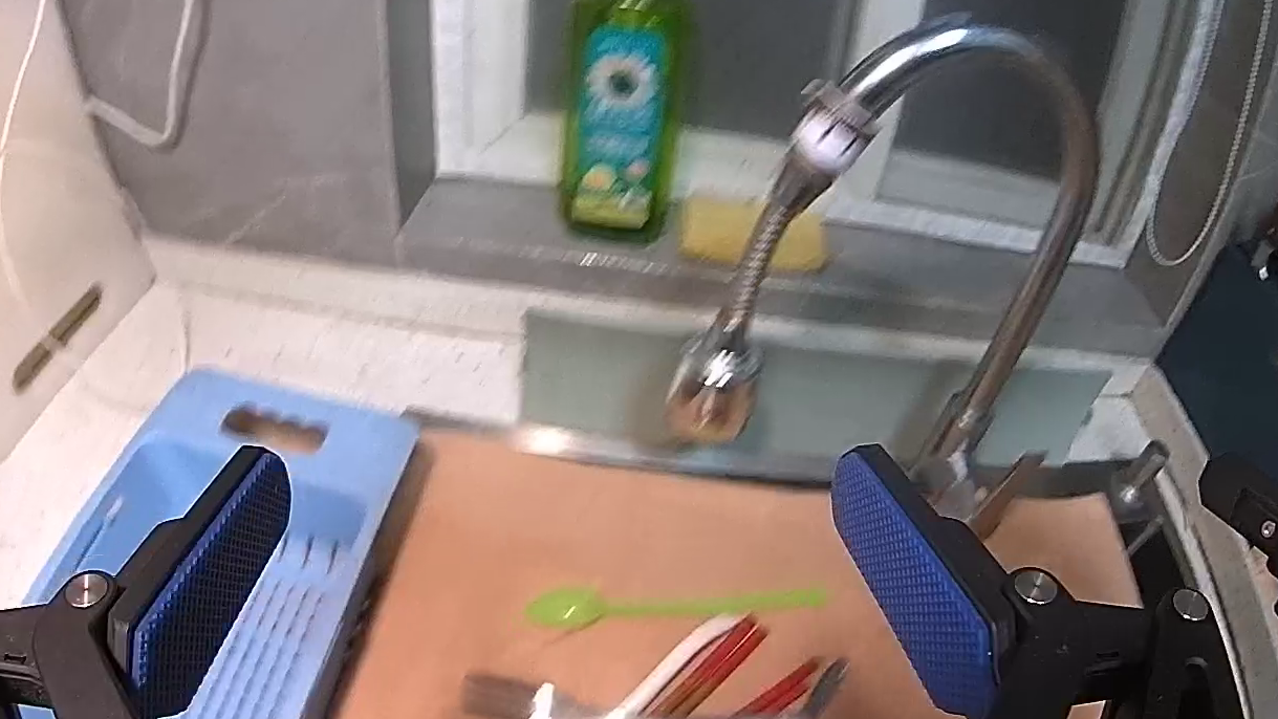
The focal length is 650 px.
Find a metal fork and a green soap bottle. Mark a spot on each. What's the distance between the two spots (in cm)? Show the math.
Metal fork: pixel (513, 699), depth ≈ 27.6 cm
Green soap bottle: pixel (623, 102), depth ≈ 45.8 cm
Offset across the image ≈ 34.8 cm
Depth offset = 45.8 - 27.6 = 18.2 cm
Straight-line distance = √(offset across the image² + depth offset²) = √(34.8² + 18.2²) = 39.3 cm
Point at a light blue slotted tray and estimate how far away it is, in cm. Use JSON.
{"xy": [324, 542], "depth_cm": 35.7}
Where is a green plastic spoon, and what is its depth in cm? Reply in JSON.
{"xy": [659, 607], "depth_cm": 32.3}
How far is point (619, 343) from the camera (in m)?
0.431
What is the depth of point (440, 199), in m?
0.578
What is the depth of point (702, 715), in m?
0.268
